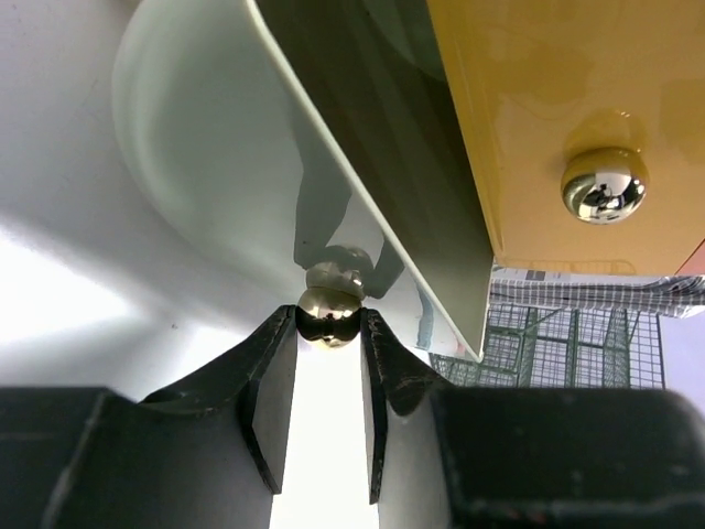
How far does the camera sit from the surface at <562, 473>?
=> The depth is 3.0 centimeters.
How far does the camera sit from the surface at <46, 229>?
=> The depth is 11.9 centimeters.
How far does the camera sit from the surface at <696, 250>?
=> The depth is 17.8 centimeters.
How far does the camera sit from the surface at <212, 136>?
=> The depth is 10.6 centimeters.
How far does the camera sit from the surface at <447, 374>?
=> The depth is 57.8 centimeters.
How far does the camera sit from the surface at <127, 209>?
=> The depth is 14.1 centimeters.
